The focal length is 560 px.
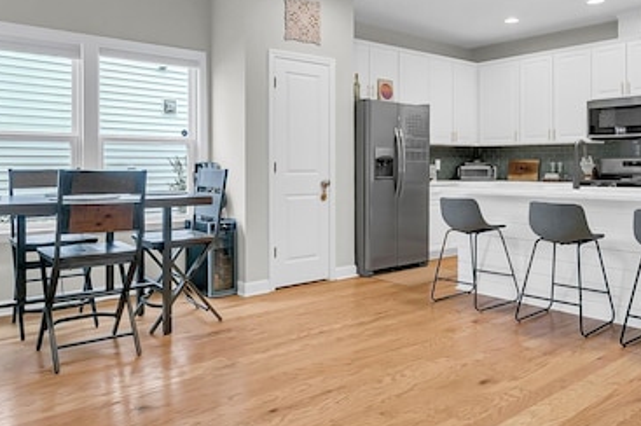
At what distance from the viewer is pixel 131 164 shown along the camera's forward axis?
484 cm

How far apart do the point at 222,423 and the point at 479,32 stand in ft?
18.8

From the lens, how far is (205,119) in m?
5.13

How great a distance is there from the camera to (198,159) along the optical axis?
16.9ft

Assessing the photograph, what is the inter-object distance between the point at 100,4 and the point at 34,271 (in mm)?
2149

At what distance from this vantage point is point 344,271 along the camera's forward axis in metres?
5.52

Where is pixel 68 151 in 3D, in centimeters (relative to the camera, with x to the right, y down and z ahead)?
(-196, -49, 452)

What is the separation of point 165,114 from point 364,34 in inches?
102

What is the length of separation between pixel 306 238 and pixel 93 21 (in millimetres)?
2502

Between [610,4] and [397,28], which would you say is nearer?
[610,4]

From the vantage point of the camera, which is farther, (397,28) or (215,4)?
(397,28)

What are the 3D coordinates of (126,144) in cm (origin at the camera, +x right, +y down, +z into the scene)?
(-161, -58, 480)

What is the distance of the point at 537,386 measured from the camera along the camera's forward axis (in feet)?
8.93

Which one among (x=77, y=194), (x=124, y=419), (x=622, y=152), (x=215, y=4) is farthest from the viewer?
(x=622, y=152)

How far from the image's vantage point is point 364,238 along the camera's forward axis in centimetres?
554

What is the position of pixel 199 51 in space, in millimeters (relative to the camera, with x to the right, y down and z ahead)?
(-1069, -1450, 5067)

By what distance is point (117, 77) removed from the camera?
185 inches

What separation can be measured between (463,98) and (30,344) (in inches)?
216

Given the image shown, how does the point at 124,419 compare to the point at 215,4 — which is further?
the point at 215,4

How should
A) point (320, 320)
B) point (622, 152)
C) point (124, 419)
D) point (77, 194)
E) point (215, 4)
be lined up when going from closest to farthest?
point (124, 419)
point (77, 194)
point (320, 320)
point (215, 4)
point (622, 152)

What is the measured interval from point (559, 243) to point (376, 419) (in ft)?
6.40

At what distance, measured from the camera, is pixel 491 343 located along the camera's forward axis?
3.39 metres

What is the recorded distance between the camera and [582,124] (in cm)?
609
